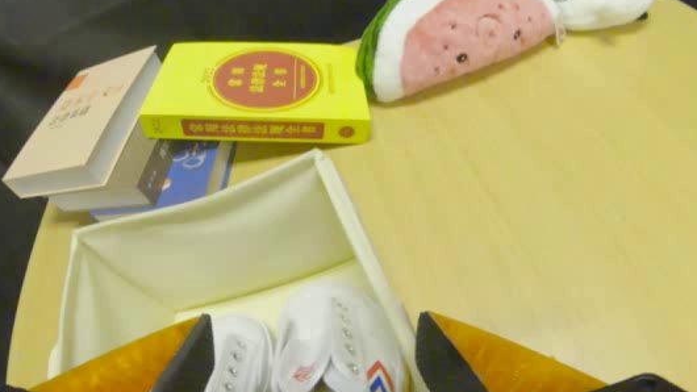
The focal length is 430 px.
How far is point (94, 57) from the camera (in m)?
0.726
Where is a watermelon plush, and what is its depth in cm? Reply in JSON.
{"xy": [464, 19], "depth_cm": 48.2}
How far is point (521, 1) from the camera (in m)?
0.490
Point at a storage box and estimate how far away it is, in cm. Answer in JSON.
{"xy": [213, 255], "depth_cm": 29.6}
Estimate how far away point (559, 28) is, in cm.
53.5
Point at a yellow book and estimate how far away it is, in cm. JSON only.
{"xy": [237, 91], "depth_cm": 49.6}
